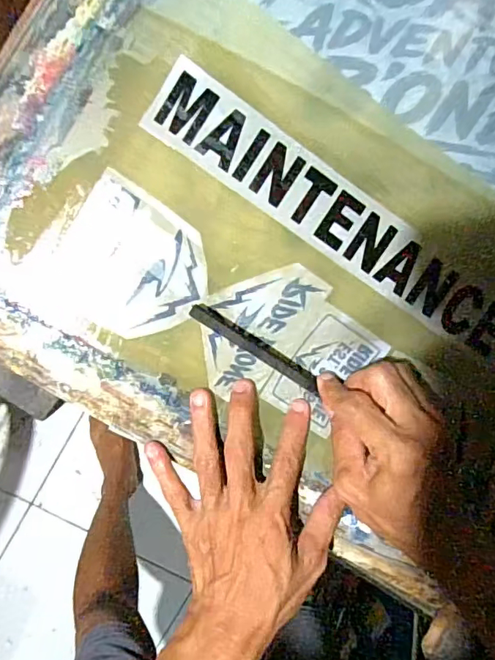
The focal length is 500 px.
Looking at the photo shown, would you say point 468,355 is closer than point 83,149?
No

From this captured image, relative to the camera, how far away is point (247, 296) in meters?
0.349

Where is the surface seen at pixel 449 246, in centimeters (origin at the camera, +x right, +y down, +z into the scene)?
(14.0, -5.7, 35.6)

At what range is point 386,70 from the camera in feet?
1.197

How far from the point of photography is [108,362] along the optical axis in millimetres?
341

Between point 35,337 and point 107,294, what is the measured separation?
0.055m

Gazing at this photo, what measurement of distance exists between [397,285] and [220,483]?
0.601 feet

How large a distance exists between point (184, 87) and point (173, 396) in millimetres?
199

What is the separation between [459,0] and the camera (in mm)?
371

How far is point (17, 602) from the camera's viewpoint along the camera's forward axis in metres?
1.094

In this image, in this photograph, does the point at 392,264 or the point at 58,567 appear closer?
the point at 392,264

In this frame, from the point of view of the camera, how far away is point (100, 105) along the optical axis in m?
0.328

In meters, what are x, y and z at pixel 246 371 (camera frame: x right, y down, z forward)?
(-0.001, 0.030, 0.354)

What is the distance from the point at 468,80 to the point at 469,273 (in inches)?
5.34

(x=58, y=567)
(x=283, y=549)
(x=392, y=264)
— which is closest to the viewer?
(x=283, y=549)

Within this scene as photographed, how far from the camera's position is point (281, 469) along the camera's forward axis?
33.4cm

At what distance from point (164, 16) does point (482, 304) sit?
283 mm

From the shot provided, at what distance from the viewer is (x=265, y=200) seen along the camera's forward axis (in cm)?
34.3

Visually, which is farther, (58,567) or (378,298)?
(58,567)

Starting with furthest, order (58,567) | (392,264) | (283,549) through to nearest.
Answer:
(58,567) > (392,264) > (283,549)

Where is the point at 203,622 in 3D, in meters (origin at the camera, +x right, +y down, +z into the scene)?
(-0.028, 0.186, 0.307)

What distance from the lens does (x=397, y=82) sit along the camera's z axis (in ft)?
1.196

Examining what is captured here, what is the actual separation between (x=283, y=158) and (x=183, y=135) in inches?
2.60
